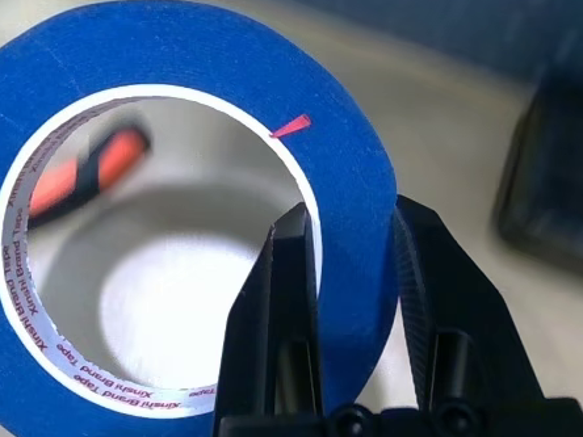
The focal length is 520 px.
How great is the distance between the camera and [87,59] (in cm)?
12.0

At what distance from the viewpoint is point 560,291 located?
0.24 meters

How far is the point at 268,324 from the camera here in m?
0.09

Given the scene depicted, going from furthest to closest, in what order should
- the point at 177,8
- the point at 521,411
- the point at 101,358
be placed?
the point at 101,358, the point at 177,8, the point at 521,411

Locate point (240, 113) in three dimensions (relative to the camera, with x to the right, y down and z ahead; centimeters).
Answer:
(-1.2, -2.4, 12.0)

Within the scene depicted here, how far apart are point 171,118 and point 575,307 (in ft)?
0.69

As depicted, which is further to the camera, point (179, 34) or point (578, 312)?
point (578, 312)

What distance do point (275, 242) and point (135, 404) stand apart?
0.06 m

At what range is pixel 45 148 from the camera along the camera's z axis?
131mm

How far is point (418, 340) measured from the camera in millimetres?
96

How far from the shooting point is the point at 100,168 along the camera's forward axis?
22.8 centimetres

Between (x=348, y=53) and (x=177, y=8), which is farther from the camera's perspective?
(x=348, y=53)

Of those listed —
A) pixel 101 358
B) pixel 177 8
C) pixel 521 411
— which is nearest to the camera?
pixel 521 411

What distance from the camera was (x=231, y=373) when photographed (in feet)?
0.28

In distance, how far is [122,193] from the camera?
0.23 m

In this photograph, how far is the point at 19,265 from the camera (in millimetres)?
134

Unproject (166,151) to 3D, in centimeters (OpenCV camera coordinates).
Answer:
(-5.6, -3.0, 23.4)

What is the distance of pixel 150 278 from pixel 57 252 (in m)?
0.04

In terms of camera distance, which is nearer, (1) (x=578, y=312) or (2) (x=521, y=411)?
(2) (x=521, y=411)

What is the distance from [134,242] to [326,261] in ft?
0.40

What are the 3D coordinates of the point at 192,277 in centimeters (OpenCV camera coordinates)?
(-4.1, 2.5, 22.1)

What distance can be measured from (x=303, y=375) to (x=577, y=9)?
0.24 meters

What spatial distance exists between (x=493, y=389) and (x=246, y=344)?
0.04 metres
